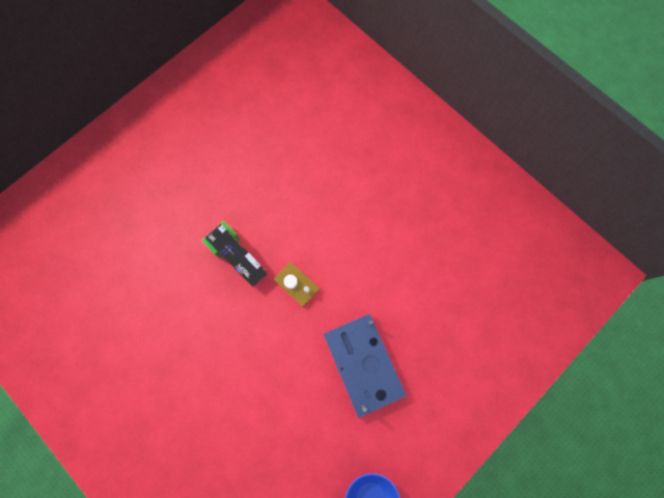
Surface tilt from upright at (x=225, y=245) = 63 deg
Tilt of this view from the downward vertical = 14 deg
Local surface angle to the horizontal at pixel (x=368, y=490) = 1 deg
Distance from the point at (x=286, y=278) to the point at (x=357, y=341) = 20.1 cm
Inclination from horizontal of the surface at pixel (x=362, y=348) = 0 deg
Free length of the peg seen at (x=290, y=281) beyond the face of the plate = 1.9 cm
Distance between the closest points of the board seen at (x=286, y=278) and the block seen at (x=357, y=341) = 7.3 cm
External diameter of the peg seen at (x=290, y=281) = 2.7 cm
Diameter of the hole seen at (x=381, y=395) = 2.3 cm
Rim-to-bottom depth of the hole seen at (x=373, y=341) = 2.7 cm
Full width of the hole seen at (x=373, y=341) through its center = 1.8 cm
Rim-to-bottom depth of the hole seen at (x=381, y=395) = 2.4 cm
